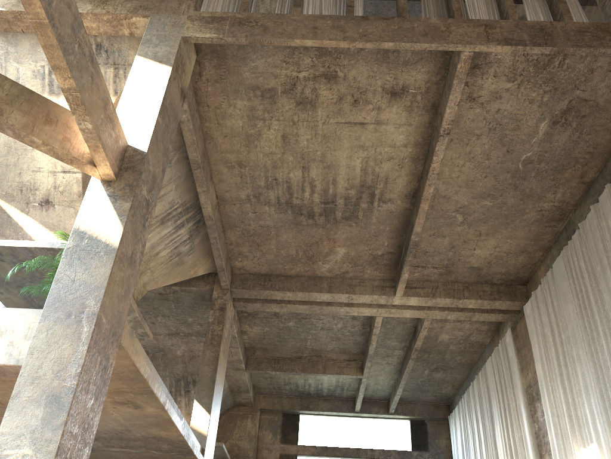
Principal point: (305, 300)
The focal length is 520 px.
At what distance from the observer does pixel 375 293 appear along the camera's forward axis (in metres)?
14.3

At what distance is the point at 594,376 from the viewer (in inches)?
404

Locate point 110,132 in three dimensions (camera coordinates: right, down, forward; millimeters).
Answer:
(-2346, -2014, 6315)

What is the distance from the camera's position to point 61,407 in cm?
500

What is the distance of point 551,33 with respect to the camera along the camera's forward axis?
8.20m

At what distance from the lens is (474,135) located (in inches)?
401

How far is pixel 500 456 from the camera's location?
15.4 metres

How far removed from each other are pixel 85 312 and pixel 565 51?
25.8ft

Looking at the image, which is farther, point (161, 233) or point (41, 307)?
point (161, 233)

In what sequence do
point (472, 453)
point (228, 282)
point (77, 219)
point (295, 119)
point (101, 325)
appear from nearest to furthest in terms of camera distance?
point (101, 325) → point (77, 219) → point (295, 119) → point (228, 282) → point (472, 453)

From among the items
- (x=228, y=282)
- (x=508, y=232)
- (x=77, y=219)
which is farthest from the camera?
(x=228, y=282)

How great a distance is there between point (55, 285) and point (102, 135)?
1.81m

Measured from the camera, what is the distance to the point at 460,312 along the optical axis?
1479cm

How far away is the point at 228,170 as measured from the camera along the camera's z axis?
1133 centimetres

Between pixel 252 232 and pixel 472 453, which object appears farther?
pixel 472 453

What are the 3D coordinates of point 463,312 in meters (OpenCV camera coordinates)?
(4.45, 0.33, 14.79)

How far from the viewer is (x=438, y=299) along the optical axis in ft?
46.9

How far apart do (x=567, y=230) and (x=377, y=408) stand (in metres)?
12.1

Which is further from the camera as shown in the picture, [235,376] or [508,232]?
[235,376]

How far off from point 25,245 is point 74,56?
432cm

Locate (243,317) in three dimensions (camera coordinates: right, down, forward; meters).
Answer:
(-1.98, 0.55, 16.81)

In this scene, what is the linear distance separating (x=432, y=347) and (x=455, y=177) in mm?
7992

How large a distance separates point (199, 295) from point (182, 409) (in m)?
5.81
